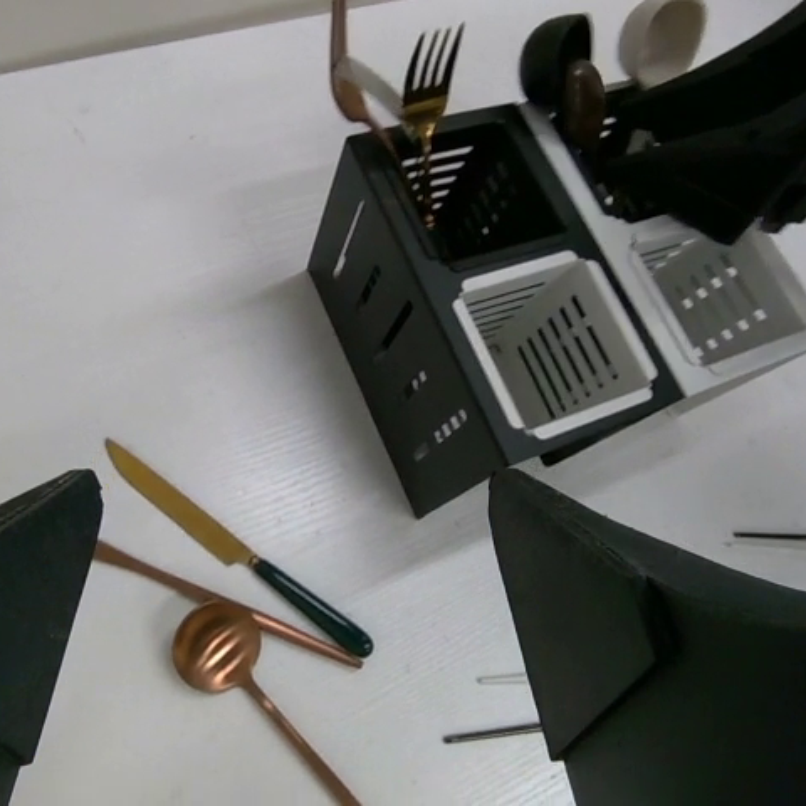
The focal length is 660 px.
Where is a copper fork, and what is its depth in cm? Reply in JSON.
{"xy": [429, 83], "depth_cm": 30.5}
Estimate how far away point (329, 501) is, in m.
0.403
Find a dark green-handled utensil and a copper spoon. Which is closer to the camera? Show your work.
Dark green-handled utensil: at (212, 536), depth ≈ 38.3 cm
Copper spoon: at (219, 637), depth ≈ 34.3 cm
Compare the depths: 34.3 < 38.3
Closer to the camera: copper spoon
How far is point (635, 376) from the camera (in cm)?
32.2
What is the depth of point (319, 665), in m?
0.370
